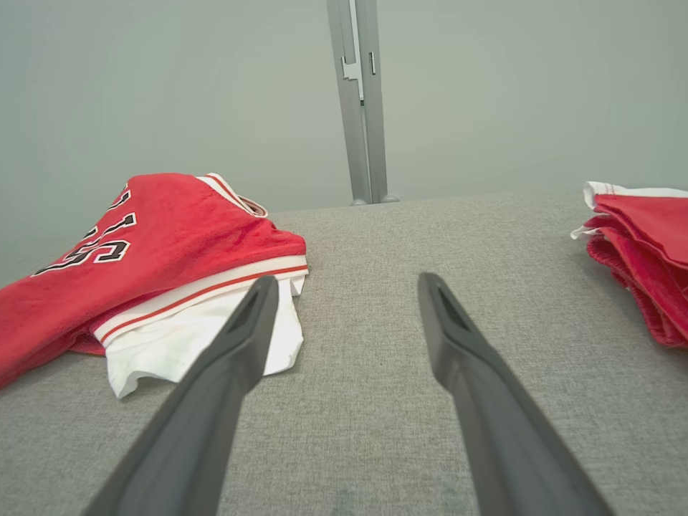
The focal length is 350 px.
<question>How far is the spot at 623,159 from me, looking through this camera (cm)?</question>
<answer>65.5 centimeters</answer>
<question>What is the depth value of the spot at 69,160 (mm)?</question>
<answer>729 millimeters</answer>
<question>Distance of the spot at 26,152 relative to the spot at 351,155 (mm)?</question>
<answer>706 millimeters</answer>
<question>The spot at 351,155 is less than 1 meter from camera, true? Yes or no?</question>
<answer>yes</answer>
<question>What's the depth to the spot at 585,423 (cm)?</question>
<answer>17.5 centimeters</answer>
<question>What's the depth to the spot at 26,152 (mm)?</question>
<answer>725 millimeters</answer>
